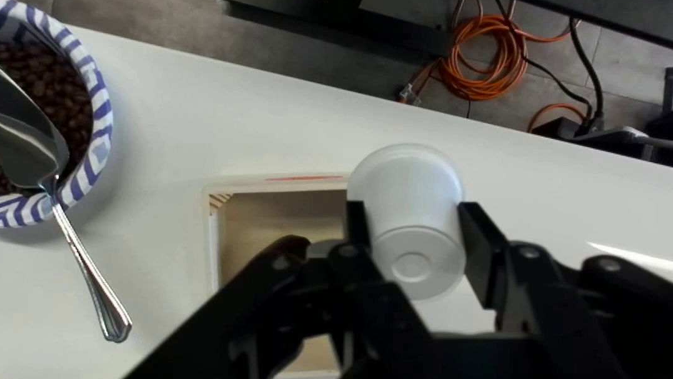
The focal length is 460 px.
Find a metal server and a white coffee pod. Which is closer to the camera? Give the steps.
Metal server: at (23, 134), depth ~ 31.2 cm
White coffee pod: at (409, 219), depth ~ 15.0 cm
Comparison: 15.0 < 31.2
Closer: white coffee pod
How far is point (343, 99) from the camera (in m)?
0.348
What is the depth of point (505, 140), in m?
0.358
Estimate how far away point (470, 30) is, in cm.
108.1
